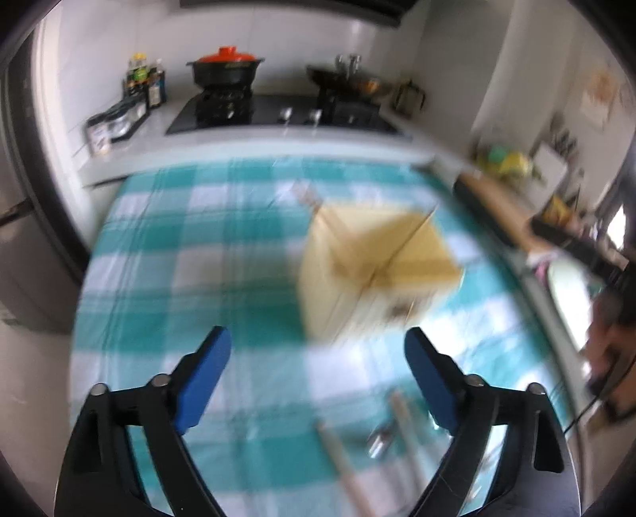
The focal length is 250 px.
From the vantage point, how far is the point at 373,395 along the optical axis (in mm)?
266

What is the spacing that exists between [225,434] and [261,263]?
0.246 metres

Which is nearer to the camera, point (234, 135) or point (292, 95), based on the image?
point (234, 135)

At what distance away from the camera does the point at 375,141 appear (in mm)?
630

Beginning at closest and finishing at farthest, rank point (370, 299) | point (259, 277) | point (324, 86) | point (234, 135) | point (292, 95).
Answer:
point (370, 299) < point (259, 277) < point (234, 135) < point (324, 86) < point (292, 95)

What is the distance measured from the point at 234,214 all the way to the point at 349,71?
1.978 ft

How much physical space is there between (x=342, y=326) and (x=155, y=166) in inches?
21.70

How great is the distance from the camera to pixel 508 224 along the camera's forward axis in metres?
0.465

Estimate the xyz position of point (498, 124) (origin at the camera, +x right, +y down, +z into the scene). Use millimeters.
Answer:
(719, -548, 648)

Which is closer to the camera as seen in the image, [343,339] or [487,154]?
[343,339]

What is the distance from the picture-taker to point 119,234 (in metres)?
0.347

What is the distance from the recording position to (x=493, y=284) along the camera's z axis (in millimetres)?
427

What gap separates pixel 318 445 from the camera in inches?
8.66

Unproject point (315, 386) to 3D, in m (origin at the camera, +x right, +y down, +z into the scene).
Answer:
(0.000, 0.145, 0.266)

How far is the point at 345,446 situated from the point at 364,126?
810 millimetres

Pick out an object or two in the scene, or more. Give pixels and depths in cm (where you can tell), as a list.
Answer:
- teal checked tablecloth (179, 255): 34.6 cm
- pale yellow utensil holder box (350, 267)

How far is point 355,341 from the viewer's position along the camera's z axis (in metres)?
0.296

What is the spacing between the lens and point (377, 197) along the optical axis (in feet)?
1.756
